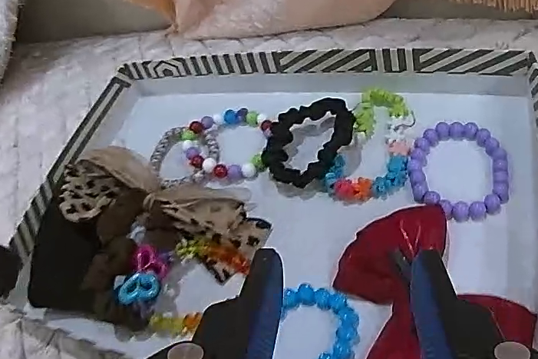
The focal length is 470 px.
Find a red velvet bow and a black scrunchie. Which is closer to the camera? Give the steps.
Red velvet bow: pixel (381, 253), depth ≈ 23.4 cm
Black scrunchie: pixel (282, 145), depth ≈ 30.2 cm
Comparison: 23.4 < 30.2
Closer: red velvet bow
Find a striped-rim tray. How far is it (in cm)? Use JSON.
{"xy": [335, 61], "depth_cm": 32.9}
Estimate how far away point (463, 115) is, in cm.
30.8
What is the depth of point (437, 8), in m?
0.387
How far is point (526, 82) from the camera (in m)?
0.302
